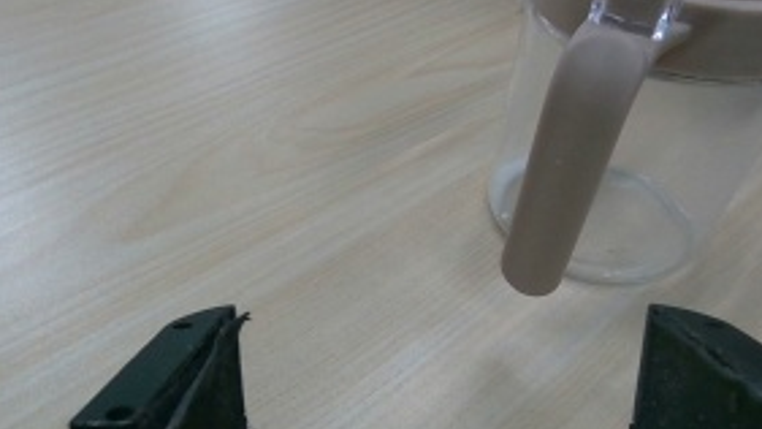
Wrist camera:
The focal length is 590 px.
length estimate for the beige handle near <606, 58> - 6.7 cm.
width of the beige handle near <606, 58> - 1.7 cm.
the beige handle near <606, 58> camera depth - 12.2 cm.
